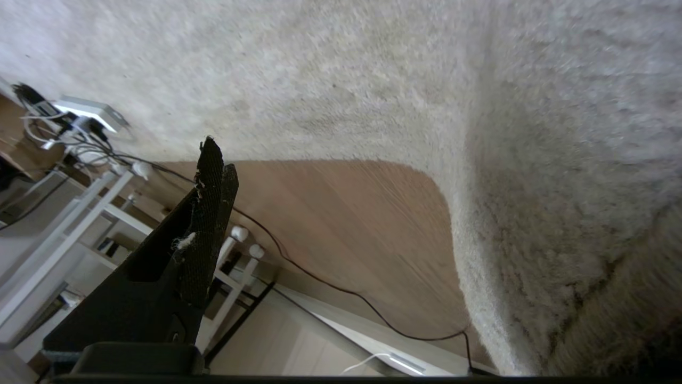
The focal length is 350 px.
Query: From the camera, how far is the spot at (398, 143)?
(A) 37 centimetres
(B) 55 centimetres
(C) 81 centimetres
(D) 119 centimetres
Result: (A) 37 centimetres
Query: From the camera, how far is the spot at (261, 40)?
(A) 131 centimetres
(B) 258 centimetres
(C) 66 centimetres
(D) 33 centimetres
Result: (D) 33 centimetres
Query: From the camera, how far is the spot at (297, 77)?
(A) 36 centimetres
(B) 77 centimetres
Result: (A) 36 centimetres
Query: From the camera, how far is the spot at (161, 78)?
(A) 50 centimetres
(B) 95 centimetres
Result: (A) 50 centimetres
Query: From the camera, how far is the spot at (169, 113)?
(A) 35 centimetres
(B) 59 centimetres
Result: (B) 59 centimetres
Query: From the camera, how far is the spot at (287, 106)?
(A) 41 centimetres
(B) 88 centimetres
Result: (A) 41 centimetres
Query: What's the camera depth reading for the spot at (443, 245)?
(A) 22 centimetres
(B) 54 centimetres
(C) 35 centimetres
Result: (B) 54 centimetres
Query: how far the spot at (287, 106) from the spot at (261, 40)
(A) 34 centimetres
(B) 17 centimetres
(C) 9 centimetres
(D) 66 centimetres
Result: (C) 9 centimetres
